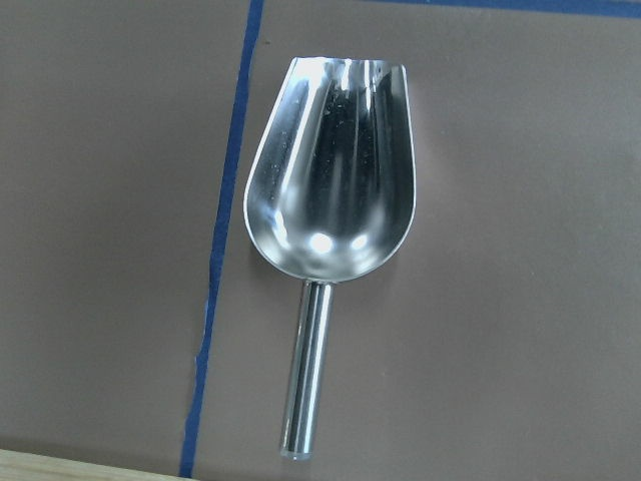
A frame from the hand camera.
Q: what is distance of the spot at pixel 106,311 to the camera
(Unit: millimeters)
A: ~330 mm.
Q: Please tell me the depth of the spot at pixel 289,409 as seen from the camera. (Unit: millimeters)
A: ~259 mm.
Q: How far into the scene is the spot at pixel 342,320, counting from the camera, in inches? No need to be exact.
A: ~12 in.
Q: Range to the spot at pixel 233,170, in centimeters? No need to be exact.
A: ~32 cm.
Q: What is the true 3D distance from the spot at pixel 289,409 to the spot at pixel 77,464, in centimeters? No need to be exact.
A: ~18 cm.
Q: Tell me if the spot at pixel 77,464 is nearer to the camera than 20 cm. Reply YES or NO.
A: NO.
